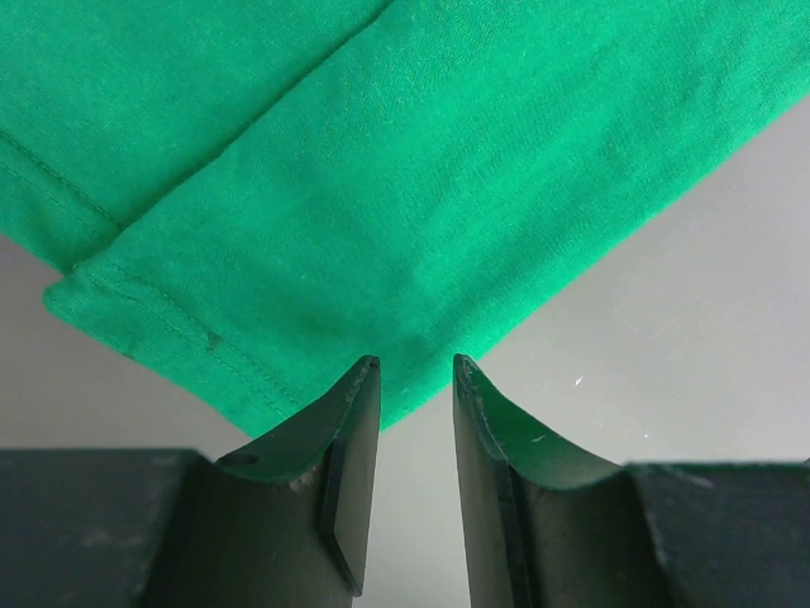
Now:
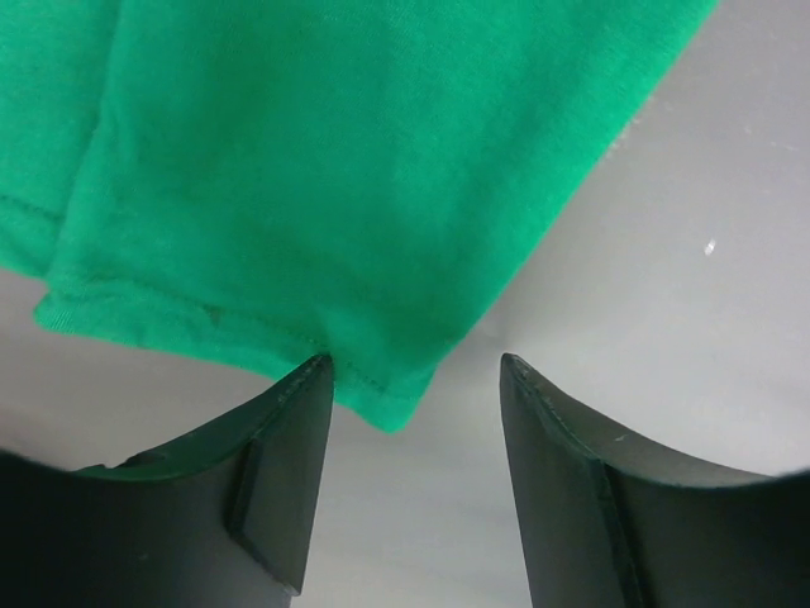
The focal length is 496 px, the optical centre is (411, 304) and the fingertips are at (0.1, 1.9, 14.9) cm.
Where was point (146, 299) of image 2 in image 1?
[160, 311]
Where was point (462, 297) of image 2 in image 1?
[427, 377]
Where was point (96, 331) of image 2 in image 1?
[95, 328]
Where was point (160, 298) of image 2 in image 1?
[175, 314]
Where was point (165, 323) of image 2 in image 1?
[164, 338]
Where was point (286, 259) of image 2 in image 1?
[299, 311]
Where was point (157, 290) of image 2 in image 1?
[177, 306]
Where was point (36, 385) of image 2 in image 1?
out of view
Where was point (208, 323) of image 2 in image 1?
[202, 349]
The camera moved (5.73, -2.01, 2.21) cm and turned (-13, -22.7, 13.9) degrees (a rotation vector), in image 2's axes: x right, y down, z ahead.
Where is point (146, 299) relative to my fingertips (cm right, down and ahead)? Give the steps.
Match in image 1: (160, 311)
Lens distortion: small
With the camera's turn undone = (160, 311) rotated by (13, 22.7, -13.9) degrees = (368, 234)
Disparity in x = 368 - 146 = 222 px
Pixels from centre = 368 - 411 = -43 px
Depth = (focal length * move right - pixels from centre * move ahead) / disparity = (496 * 5.73 - (-43) * 2.21) / 222 = (2842.08 - (-95.03)) / 222 = 2937.11 / 222 = 13.2 cm
Right of the camera = (x - centre x) * depth / focal length = (146 - 411) * 13.2 / 496 = -7.1 cm
Down from the camera = (y - centre y) * depth / focal length = (299 - 304) * 13.2 / 496 = -0.1 cm
Offset = (right, down, depth) - fingertips = (-7.1, -0.1, 13.2) - (0.1, 1.9, 14.9) = (-7.2, -2.0, -1.7) cm
Would the fingertips close on that exact spot? no
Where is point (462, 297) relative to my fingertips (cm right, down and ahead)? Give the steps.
Match in image 1: (427, 377)
Lens distortion: small
With the camera's turn undone = (427, 377) rotated by (13, 22.7, -13.9) degrees = (641, 233)
Disparity in x = 641 - 462 = 179 px
Pixels from centre = 641 - 411 = 230 px
Depth = (focal length * move right - pixels from centre * move ahead) / disparity = (496 * 5.73 - 230 * 2.21) / 179 = (2842.08 - 508.3) / 179 = 2333.78 / 179 = 13.0 cm
Right of the camera = (x - centre x) * depth / focal length = (462 - 411) * 13.0 / 496 = 1.3 cm
Down from the camera = (y - centre y) * depth / focal length = (297 - 304) * 13.0 / 496 = -0.2 cm
Offset = (right, down, depth) - fingertips = (1.3, -0.2, 13.0) - (0.1, 1.9, 14.9) = (1.2, -2.1, -1.9) cm
Would the fingertips close on that exact spot? no
